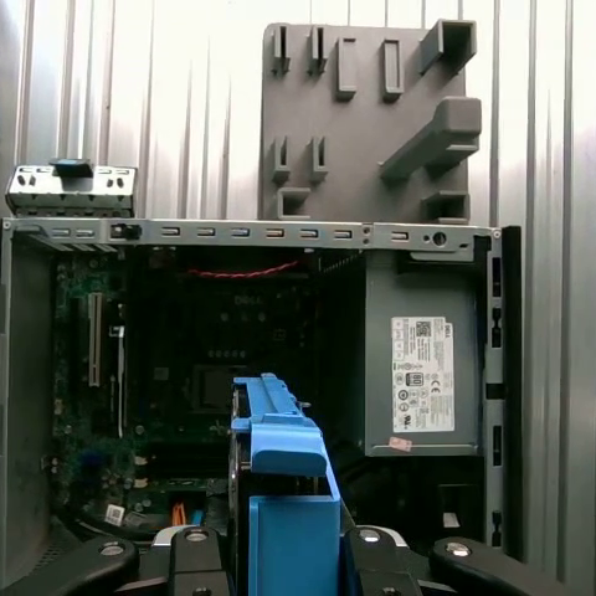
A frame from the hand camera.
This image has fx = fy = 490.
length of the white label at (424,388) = 7.7 centimeters
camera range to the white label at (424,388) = 33.0 centimeters
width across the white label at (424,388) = 4.2 centimeters
